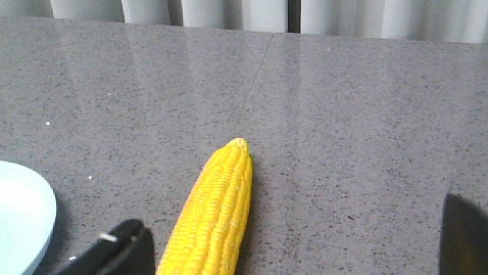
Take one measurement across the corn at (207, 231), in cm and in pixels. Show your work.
Physical size ≈ 4.4 cm
Endpoints: (177, 223), (240, 241)
Apparent size = sqrt((240 - 177)^2 + (241 - 223)^2) = 66 px
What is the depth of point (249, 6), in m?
0.724
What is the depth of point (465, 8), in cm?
68.4
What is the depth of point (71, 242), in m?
0.385
